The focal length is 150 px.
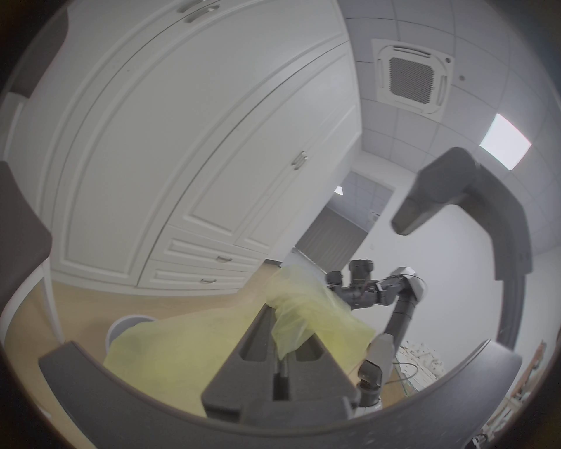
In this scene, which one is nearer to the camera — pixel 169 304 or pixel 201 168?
pixel 201 168

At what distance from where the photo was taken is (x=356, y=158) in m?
2.717

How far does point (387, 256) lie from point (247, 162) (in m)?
2.386

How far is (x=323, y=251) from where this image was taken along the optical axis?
7.180 metres

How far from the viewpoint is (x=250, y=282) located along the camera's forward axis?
152.1 cm

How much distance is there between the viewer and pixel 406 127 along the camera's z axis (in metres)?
1.508

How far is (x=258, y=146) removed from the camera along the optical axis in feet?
1.935

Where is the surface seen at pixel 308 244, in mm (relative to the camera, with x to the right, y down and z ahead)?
(1441, 975, 7604)

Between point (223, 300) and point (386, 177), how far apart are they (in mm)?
3002

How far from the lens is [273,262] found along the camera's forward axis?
8.755ft

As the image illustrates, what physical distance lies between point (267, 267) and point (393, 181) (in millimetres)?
2620

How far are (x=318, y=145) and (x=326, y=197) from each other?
202.1cm

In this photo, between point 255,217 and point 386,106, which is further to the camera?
point 386,106

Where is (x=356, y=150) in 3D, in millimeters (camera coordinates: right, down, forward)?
(1467, -1440, 2552)

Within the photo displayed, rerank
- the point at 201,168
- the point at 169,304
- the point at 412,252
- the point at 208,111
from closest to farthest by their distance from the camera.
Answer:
the point at 208,111 < the point at 201,168 < the point at 169,304 < the point at 412,252

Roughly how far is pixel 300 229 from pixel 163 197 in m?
2.398

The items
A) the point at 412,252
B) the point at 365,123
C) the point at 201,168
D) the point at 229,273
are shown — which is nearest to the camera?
the point at 201,168

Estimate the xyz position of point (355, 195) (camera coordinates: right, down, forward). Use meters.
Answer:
(2.427, -0.950, 4.577)

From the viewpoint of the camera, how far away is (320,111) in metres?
0.696

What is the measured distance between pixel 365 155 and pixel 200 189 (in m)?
3.163

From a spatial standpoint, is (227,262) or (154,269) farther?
(227,262)

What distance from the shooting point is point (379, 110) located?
1620 mm
